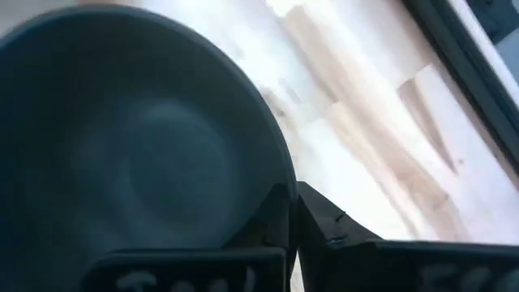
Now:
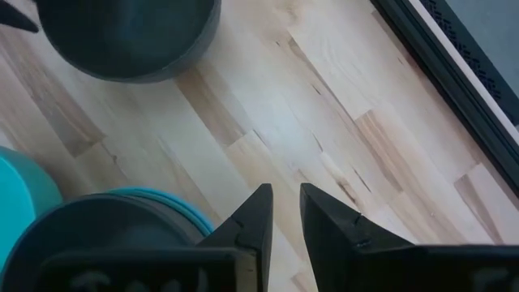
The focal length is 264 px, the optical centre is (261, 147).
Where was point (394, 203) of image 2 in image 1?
[328, 114]
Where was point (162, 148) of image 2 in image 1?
hidden
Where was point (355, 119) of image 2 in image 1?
[282, 18]
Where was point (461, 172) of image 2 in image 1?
[406, 76]
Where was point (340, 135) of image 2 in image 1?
[264, 39]
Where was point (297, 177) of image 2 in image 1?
hidden
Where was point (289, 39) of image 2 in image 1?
out of view
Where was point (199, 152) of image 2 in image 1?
hidden
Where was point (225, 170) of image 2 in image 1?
hidden
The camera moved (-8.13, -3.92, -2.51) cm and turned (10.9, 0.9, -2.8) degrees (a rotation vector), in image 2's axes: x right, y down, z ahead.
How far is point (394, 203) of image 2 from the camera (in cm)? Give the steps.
Same point in image 1: (328, 114)
Lens distortion: small
Corrected for the turn = (328, 114) rotated by (-10.9, -0.9, 2.8) degrees = (324, 168)
Shift in x = 324 - 394 = -70 px
Pixels from centre = 324 - 261 = 63 px
Depth = (focal length * move right - pixels from centre * move ahead) / shift = (264 * (-8.13) - 63 * (-2.51)) / (-70) = (-2146.32 - (-158.13)) / (-70) = -1988.19 / (-70) = 28.4 cm
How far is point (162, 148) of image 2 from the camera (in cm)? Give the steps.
Same point in image 1: hidden, so can't triangulate
Estimated depth ~ 27.4 cm
